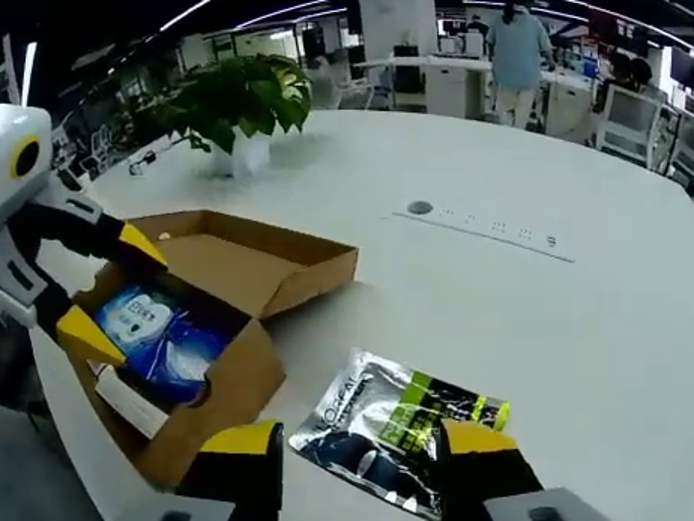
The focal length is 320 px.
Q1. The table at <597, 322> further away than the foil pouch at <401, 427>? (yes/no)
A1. Yes

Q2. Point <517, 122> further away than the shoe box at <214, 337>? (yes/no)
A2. Yes

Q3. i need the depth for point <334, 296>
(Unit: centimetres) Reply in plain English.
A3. Point <334, 296> appears at a camera distance of 37.0 centimetres.

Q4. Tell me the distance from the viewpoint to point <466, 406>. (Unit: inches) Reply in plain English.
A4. The z-distance from the camera to point <466, 406> is 9.5 inches.

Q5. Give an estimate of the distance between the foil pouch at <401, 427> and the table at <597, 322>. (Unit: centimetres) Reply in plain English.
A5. The foil pouch at <401, 427> and the table at <597, 322> are 25.9 centimetres apart.

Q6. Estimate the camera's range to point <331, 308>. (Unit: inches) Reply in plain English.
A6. The distance between the lens and point <331, 308> is 14.0 inches.

